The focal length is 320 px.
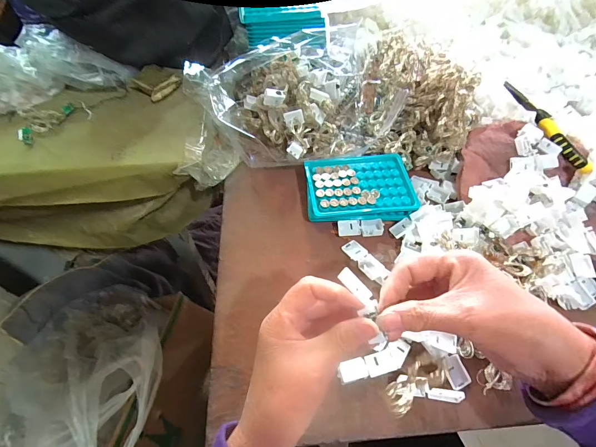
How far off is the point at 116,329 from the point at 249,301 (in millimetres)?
426

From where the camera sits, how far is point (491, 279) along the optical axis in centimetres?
21.3

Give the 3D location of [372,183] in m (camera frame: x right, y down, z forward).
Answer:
(0.098, -0.052, 0.426)

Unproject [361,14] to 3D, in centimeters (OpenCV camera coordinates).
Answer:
(12.8, -42.1, 65.5)

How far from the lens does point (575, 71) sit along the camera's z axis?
57.6cm

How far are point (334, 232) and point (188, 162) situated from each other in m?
0.21

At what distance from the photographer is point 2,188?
0.45 meters

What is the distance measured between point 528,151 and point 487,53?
0.28m

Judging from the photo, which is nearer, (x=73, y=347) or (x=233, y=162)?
(x=233, y=162)

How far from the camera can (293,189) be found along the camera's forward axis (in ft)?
1.48

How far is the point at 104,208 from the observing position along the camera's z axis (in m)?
0.50

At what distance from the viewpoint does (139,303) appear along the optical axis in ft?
2.25

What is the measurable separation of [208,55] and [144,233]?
330 millimetres

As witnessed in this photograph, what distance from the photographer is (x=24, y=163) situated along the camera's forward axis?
0.44 m

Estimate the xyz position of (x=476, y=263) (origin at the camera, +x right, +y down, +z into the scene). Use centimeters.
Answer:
(12.2, 2.7, 22.1)

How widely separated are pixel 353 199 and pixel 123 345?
432 mm

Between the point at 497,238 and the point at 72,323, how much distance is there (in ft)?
2.40

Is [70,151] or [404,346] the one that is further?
[70,151]

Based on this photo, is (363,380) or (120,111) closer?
(363,380)

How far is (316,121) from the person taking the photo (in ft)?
1.54

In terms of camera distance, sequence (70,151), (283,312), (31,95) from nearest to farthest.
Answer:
(283,312) < (70,151) < (31,95)

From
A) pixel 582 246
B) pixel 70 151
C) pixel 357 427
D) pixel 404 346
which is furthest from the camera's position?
pixel 70 151

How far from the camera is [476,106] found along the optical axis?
50.1 cm
